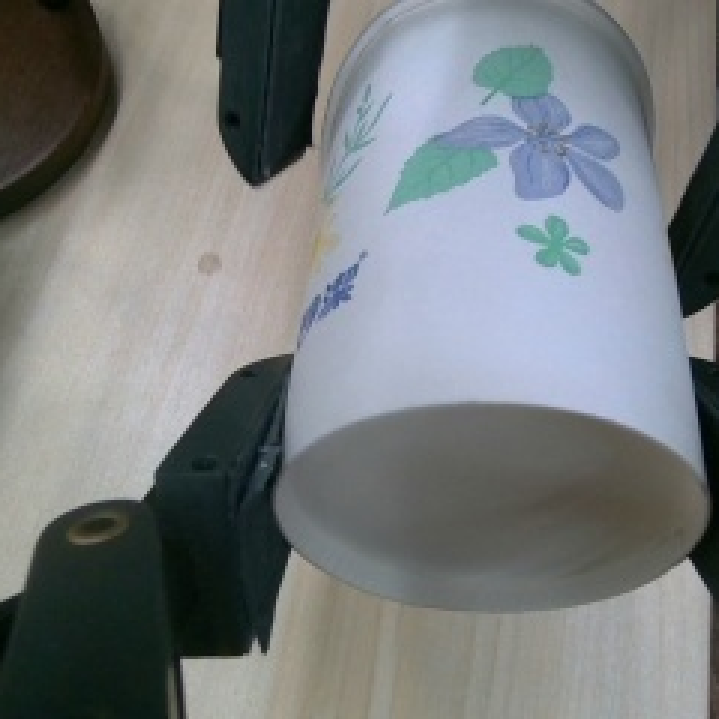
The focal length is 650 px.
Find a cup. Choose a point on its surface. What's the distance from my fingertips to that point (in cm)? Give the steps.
Where the fingertips would meet: at (472, 403), depth: about 11.4 cm
Cup: at (492, 486), depth: about 6.8 cm
Forward = object depth - fingertip depth = 6.8 - 11.4 = -4.6 cm
Right of the fingertips: about -0.2 cm
Down from the fingertips: about 0.6 cm
Total distance = sqrt(forward^2 + right^2 + down^2) = sqrt((-4.6)^2 + (-0.2)^2 + 0.6^2) = 4.6 cm
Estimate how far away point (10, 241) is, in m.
0.169
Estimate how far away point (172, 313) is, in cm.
17.1
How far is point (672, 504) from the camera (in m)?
0.068
